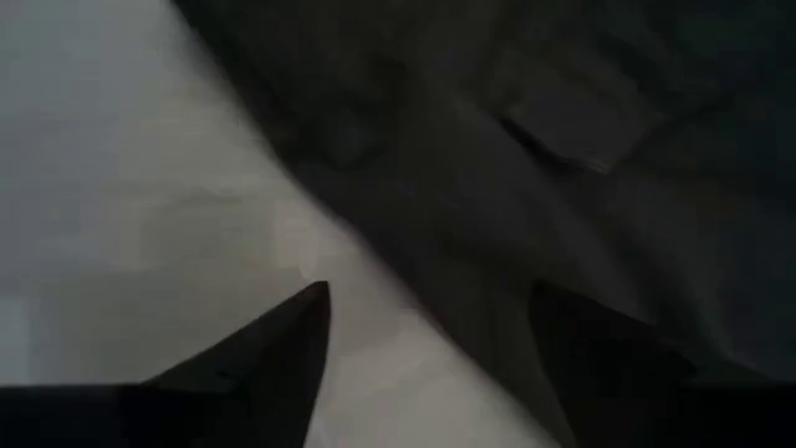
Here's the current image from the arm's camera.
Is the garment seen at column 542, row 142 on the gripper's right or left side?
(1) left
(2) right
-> (2) right
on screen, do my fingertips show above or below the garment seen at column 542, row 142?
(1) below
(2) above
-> (1) below
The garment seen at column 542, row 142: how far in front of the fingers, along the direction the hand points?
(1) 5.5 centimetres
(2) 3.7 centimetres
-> (1) 5.5 centimetres
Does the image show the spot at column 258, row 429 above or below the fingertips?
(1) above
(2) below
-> (2) below
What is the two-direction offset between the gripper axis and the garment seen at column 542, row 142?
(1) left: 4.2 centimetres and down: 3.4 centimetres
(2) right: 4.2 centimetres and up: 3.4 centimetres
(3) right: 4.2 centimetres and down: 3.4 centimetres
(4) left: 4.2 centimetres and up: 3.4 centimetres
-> (2) right: 4.2 centimetres and up: 3.4 centimetres
